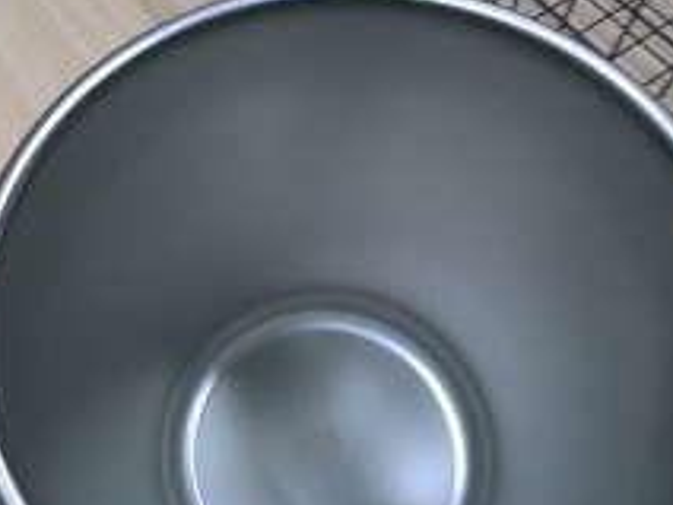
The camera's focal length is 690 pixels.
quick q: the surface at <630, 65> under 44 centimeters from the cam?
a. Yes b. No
a

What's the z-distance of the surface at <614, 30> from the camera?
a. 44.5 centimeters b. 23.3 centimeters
b

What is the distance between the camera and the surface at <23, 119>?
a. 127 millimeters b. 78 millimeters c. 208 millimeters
c

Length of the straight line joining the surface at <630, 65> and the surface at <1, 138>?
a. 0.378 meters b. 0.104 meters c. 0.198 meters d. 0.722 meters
c

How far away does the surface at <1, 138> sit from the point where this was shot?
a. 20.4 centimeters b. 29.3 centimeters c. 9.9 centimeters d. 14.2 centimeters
a

